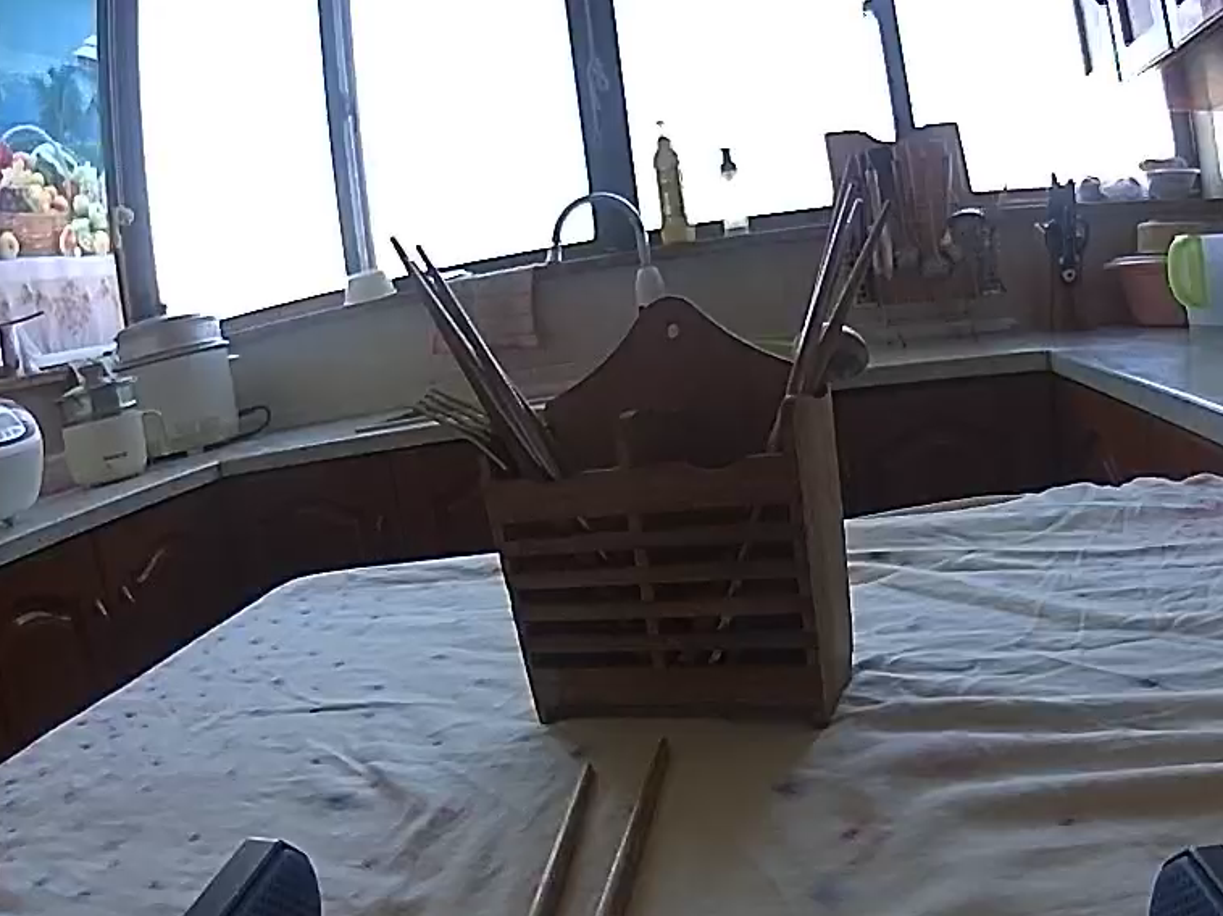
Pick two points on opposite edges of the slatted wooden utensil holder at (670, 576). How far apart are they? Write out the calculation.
Real span ≈ 19.2 cm
Edges: (648, 305), (681, 715)
Span in pixels = √((681 − 648)² + (715 − 305)²) = 411 px
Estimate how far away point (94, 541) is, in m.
1.279
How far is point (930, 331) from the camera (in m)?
1.807
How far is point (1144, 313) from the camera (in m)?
1.690
